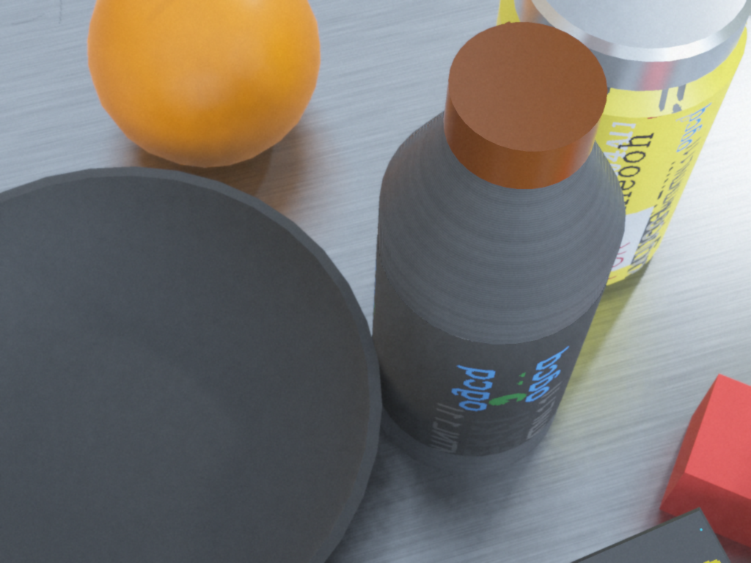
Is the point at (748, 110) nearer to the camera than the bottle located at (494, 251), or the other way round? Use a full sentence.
Comparing how far the bottle located at (494, 251) and the point at (748, 110) are from the camera, the nearer is the bottle located at (494, 251).
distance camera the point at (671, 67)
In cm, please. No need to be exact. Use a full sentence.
From the look of it, the point at (671, 67) is 29 centimetres from the camera.
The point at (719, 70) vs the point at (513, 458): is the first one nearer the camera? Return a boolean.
True
